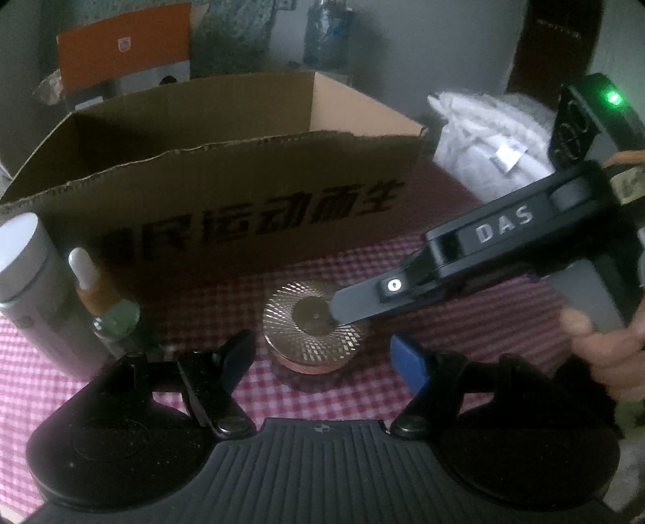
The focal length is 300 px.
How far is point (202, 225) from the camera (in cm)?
17.0
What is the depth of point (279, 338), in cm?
12.8
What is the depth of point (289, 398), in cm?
16.3
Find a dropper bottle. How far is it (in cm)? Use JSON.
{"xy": [103, 306], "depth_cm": 11.2}
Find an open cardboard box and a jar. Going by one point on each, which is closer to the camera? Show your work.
Open cardboard box: at (250, 210), depth: about 17.9 cm
Jar: at (317, 327), depth: about 13.1 cm
Comparison: 13.1 < 17.9
Closer to the camera: jar
